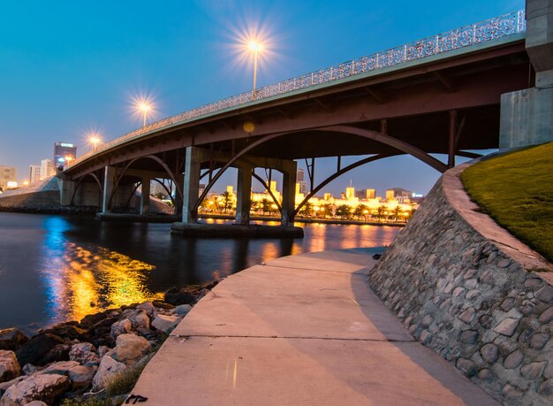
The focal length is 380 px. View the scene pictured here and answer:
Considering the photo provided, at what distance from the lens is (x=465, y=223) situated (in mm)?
5848

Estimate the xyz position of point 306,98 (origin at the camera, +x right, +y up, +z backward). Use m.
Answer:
(1.95, 6.65, -24.42)

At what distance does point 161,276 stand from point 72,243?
1668 centimetres

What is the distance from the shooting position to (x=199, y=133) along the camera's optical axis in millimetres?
40500

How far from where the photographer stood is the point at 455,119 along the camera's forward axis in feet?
60.4

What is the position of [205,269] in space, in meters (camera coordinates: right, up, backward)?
(-3.95, -3.68, -21.25)

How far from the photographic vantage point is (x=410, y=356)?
14.6 ft

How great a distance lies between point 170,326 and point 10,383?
2.42m

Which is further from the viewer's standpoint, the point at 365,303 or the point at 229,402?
the point at 365,303

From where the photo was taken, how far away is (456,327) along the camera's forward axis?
4.45m

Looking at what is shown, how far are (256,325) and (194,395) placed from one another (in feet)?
6.91

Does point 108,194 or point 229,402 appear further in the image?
point 108,194

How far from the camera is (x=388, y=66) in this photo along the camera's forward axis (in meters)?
19.2

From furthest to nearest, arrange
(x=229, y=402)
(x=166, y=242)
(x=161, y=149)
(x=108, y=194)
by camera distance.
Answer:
1. (x=108, y=194)
2. (x=161, y=149)
3. (x=166, y=242)
4. (x=229, y=402)

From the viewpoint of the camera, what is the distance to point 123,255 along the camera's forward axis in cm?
2598

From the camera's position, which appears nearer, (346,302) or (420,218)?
(346,302)

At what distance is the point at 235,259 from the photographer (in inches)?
1013

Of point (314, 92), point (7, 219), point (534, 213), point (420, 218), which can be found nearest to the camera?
point (534, 213)

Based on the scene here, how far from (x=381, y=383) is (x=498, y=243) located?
2460 millimetres

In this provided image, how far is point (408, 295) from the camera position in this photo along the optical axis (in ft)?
20.2

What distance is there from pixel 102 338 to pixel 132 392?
16.9 feet

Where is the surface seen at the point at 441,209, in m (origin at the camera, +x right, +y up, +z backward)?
(3.18, -0.12, -7.39)

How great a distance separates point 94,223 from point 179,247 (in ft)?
115
